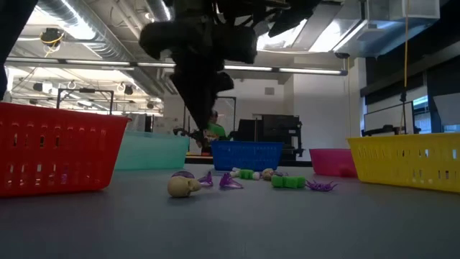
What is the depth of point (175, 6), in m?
0.330
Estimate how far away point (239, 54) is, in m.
0.316
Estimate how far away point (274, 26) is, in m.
0.499
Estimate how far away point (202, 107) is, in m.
0.304
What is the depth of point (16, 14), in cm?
38.0
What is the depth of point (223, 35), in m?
0.298
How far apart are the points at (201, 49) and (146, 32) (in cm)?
5.9
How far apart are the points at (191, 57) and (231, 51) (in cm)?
5.8
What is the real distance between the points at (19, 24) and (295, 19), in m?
0.496
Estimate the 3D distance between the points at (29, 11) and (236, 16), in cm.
35.2
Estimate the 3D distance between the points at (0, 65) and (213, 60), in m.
0.362
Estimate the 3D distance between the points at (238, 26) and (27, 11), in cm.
36.8
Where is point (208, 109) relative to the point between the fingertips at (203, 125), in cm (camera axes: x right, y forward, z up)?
0.5, 0.6, 2.2
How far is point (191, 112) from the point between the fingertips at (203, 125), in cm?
2.4
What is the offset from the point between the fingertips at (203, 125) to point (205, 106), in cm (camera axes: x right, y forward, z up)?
0.4, -0.8, 2.4
